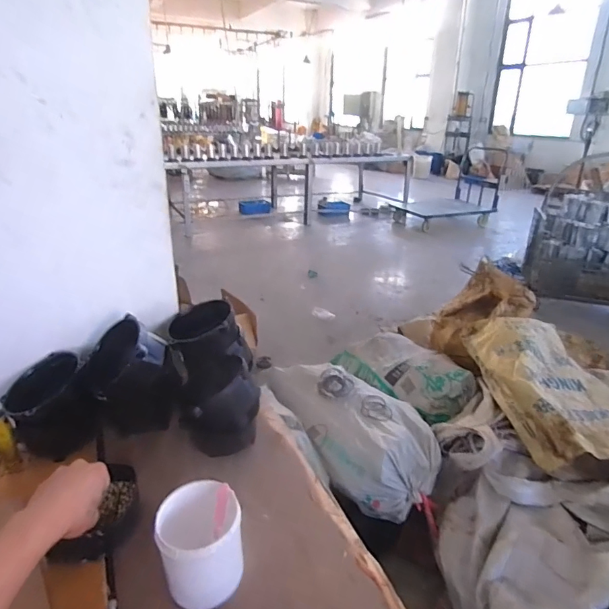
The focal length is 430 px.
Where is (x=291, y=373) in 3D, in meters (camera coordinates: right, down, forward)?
(-0.057, 0.296, 1.896)

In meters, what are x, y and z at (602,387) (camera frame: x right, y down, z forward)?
(1.093, 0.297, 1.578)

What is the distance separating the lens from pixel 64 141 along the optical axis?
0.68 m

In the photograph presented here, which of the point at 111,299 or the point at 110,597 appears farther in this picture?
the point at 111,299

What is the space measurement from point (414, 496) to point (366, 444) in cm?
20.2

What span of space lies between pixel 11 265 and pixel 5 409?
23.9 centimetres

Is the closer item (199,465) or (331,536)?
(331,536)

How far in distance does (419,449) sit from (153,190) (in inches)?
44.31

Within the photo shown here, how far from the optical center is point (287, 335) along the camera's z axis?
2.88 meters

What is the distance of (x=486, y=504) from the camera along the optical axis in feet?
4.35

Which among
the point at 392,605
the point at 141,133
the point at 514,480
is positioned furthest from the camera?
the point at 514,480

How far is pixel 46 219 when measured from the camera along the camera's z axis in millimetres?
722

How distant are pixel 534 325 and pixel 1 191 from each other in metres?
1.88

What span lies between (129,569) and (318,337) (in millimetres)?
2373

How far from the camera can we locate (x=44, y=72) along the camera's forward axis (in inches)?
24.59

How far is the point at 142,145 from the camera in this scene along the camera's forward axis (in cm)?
71.6

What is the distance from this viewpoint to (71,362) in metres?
0.72

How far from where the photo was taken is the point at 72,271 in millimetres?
767

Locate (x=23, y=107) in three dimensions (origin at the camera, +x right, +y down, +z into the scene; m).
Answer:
(-0.429, -0.302, 0.636)

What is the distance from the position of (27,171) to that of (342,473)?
3.827 ft

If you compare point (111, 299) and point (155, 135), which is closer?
point (155, 135)

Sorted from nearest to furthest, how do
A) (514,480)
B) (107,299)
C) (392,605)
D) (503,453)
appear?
(392,605) → (107,299) → (514,480) → (503,453)

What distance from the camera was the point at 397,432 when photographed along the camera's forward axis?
4.630 feet
